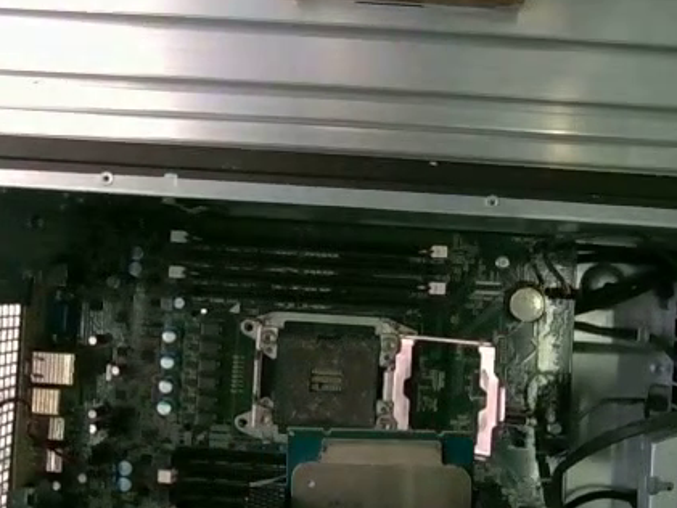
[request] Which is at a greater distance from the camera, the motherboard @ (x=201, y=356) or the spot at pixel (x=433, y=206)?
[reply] The motherboard @ (x=201, y=356)
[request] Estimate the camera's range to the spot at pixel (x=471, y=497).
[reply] 14.8 centimetres
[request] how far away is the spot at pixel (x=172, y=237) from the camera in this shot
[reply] 35.9 centimetres
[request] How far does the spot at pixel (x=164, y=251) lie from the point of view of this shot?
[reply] 37.1 centimetres
